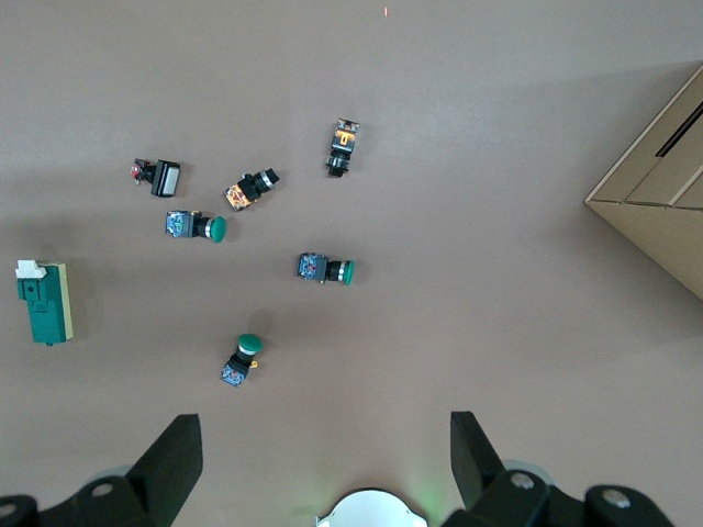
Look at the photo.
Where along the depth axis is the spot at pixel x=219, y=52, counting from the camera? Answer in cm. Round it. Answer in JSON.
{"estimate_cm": 58}

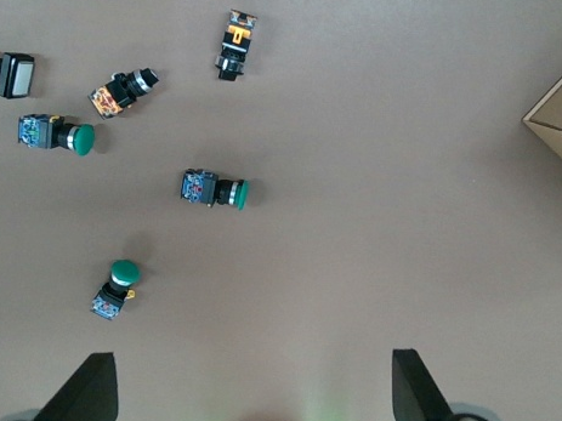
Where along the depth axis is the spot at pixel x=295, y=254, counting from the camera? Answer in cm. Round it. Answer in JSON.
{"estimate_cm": 63}

